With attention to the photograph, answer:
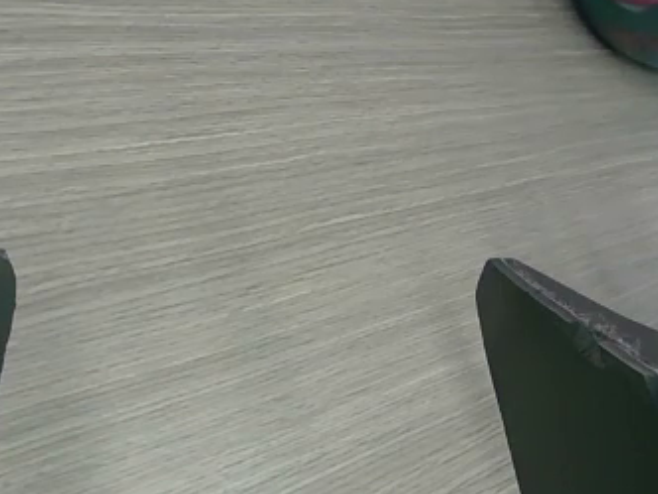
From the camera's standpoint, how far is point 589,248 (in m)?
0.497

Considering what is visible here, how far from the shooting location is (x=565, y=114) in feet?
1.774

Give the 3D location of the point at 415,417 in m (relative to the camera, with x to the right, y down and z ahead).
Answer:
(0.038, 0.077, 0.365)

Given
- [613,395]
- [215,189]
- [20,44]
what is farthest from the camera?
[215,189]

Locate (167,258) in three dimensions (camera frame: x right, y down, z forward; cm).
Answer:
(-6.7, 0.5, 31.9)

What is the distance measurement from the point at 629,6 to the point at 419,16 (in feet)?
0.587

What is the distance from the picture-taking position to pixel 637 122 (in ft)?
1.952

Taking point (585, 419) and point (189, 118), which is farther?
point (189, 118)

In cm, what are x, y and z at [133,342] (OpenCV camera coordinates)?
(-7.5, 3.6, 29.7)

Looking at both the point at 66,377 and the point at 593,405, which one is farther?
the point at 66,377

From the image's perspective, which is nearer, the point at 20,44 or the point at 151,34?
the point at 20,44

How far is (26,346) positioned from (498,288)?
0.189 metres

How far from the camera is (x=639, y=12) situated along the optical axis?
1.832 feet

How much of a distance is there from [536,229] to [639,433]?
0.387 metres

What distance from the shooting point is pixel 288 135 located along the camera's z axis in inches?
15.08

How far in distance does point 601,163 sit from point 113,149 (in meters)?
0.355

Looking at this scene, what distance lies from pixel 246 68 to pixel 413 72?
120 millimetres

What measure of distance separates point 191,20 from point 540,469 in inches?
11.94

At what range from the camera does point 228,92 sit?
0.370m

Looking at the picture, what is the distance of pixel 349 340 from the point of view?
359mm

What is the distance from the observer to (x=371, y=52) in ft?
1.457

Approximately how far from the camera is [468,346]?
1.320ft

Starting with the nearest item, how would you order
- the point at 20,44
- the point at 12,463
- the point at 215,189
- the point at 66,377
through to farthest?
the point at 12,463
the point at 66,377
the point at 20,44
the point at 215,189
